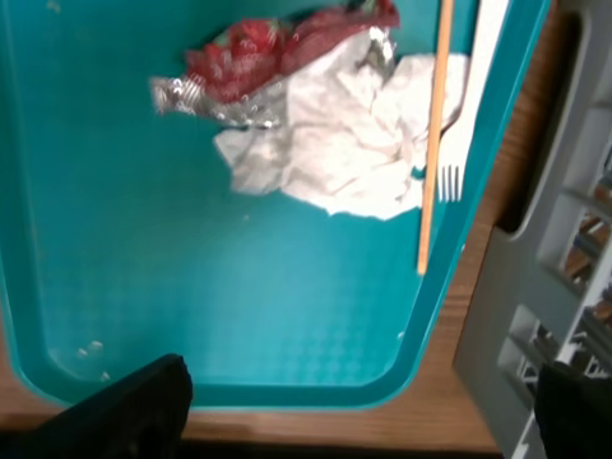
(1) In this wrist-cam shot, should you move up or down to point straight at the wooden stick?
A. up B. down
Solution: A
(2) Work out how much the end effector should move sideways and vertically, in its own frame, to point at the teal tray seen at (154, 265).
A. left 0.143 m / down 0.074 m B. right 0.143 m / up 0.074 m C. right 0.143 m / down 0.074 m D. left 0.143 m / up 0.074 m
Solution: A
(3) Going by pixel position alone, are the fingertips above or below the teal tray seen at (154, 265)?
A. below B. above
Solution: A
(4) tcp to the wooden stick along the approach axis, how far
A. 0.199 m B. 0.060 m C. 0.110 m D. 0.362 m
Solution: A
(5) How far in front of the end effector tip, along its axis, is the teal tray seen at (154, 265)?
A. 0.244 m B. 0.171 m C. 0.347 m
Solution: B
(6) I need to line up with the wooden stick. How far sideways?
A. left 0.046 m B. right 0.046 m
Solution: B
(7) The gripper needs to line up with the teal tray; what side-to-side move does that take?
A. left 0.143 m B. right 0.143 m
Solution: A
